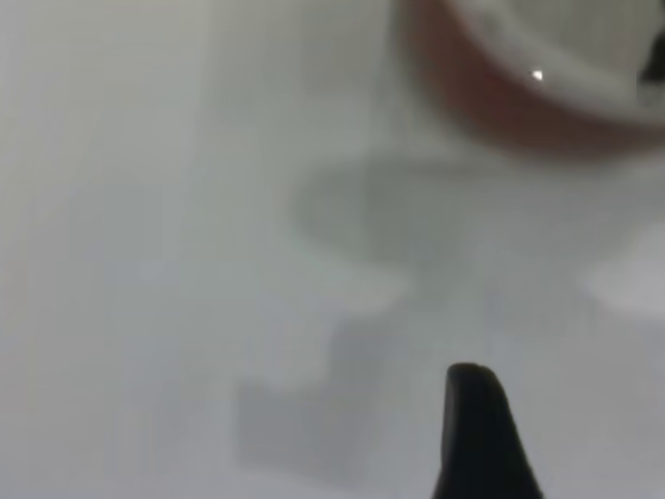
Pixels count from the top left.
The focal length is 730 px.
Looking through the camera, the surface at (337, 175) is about 228 millimeters away.
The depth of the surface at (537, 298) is 223 millimeters.
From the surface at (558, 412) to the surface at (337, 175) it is 100 millimeters.
